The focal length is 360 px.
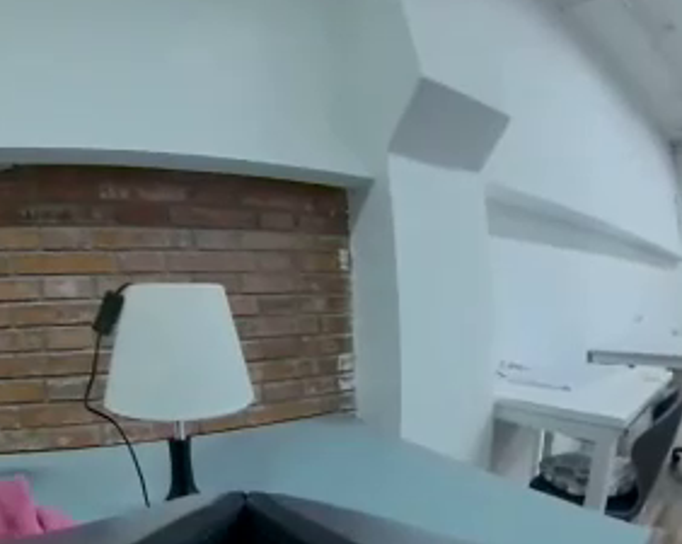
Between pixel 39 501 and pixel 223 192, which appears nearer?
pixel 39 501

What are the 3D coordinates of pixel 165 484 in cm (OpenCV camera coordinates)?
(-30.2, 38.8, 53.8)

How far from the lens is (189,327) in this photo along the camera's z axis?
419 mm

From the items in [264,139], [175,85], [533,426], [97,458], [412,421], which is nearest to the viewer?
[97,458]

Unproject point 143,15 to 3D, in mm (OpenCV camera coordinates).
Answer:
(-421, -617, 679)

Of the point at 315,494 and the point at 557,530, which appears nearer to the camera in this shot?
the point at 557,530

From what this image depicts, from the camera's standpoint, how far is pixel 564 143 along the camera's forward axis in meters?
1.72

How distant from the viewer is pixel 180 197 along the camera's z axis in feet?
2.71

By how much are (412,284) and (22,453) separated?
3.394 ft

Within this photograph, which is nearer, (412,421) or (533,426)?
(412,421)

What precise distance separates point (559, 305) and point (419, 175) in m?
1.29

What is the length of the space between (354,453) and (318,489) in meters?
0.18

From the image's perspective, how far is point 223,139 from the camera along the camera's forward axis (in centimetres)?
76.8

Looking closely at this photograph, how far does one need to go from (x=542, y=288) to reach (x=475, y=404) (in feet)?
3.07

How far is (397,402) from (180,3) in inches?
45.09

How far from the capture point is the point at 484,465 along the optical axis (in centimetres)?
109.6

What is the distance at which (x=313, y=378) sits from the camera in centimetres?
99.3

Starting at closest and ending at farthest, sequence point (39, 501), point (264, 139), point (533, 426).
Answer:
1. point (39, 501)
2. point (264, 139)
3. point (533, 426)

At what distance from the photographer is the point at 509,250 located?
1.61 metres

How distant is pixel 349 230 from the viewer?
43.57 inches

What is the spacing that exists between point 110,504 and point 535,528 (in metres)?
0.66

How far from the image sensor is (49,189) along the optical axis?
2.113 ft

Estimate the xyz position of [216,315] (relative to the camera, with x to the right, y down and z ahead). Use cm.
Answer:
(-16.1, 5.6, 45.3)
